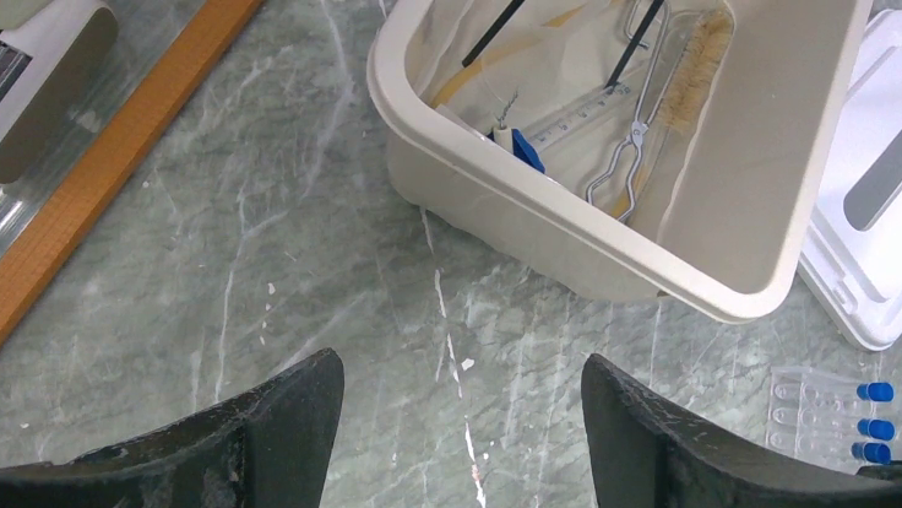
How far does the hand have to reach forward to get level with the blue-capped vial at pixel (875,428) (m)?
0.070 metres
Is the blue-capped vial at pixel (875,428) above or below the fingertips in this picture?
below
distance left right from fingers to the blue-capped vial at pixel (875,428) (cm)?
right by 25.9 centimetres
